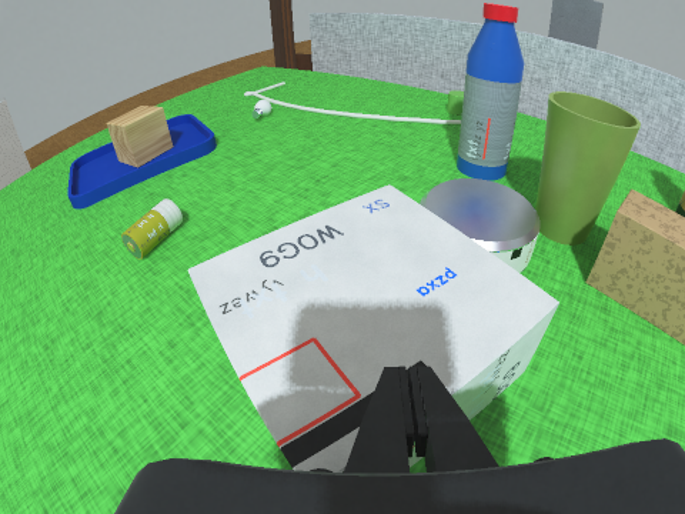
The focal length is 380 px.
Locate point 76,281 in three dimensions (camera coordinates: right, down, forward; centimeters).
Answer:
(-22.4, 2.0, 26.3)

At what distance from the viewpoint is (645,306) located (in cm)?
19.0

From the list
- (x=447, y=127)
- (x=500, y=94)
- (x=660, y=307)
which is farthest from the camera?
(x=447, y=127)

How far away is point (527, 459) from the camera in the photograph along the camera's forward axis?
0.14 meters

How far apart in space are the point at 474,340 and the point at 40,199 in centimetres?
53.6

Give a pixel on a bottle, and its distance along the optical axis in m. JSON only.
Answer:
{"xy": [491, 96], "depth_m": 0.280}

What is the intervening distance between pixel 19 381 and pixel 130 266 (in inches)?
5.10

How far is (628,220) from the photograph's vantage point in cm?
18.0

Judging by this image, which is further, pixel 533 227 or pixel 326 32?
pixel 326 32

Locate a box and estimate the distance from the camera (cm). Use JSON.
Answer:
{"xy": [366, 316], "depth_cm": 14.7}

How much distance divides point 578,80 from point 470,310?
62.2 centimetres

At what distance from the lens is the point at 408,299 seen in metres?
0.15

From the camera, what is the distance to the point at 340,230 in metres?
0.19

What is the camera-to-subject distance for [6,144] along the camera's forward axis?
1.32 metres

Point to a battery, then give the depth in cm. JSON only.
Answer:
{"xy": [151, 229], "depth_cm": 27.4}

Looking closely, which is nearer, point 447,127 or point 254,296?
point 254,296

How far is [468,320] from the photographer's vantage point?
14.1cm

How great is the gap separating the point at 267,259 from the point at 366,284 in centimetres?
5.0

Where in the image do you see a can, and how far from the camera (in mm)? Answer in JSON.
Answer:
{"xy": [488, 217], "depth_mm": 230}

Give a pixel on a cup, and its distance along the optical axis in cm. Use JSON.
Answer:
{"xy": [580, 163], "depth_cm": 20.9}

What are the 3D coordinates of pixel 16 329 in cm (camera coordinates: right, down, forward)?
(-26.9, 5.7, 22.5)

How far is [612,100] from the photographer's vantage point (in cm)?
49.8
